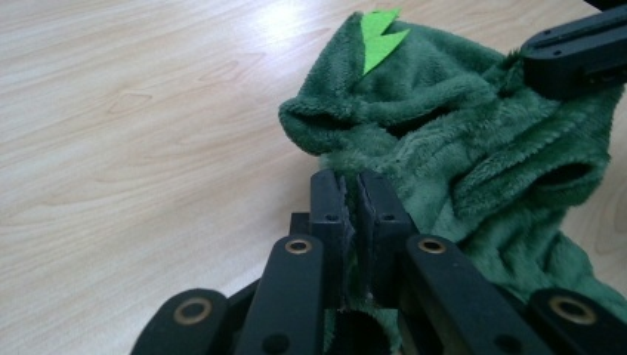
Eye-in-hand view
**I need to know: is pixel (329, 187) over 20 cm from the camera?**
No

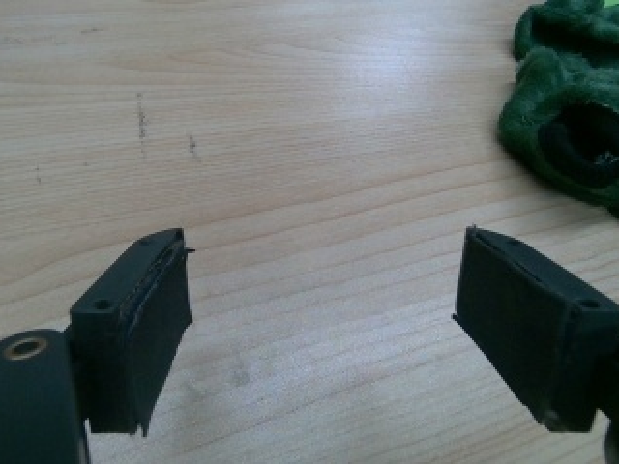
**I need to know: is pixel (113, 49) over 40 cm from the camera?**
No

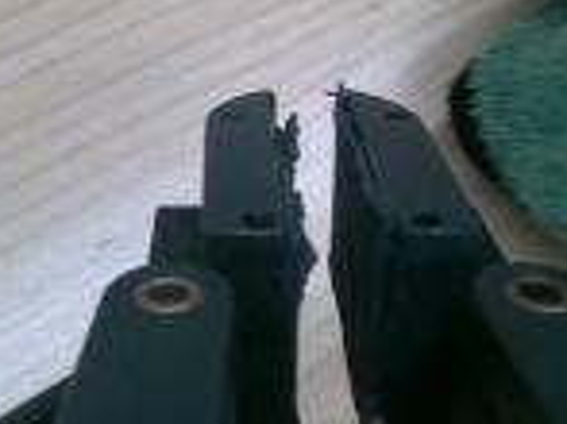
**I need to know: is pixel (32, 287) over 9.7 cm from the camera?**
Yes

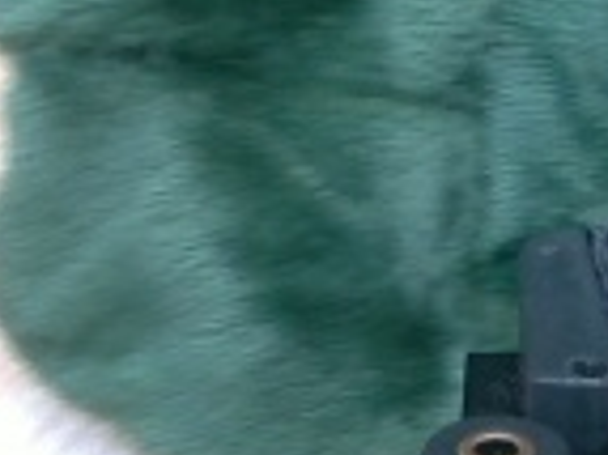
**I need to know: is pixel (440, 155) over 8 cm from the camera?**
Yes

